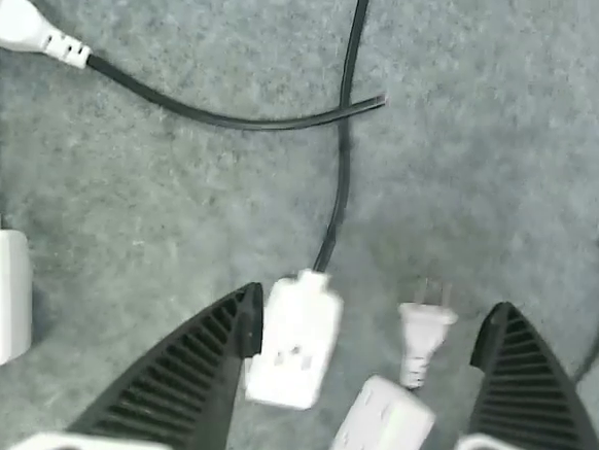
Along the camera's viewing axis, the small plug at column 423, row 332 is 21 cm out.
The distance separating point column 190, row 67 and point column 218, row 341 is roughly 14 cm.
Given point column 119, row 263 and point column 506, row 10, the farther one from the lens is point column 506, row 10.
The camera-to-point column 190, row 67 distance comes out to 20 cm.
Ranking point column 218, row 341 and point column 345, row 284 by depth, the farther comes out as point column 345, row 284.
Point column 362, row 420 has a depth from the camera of 20 cm.
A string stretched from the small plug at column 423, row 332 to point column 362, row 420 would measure 5 cm.
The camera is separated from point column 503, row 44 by 24 cm.
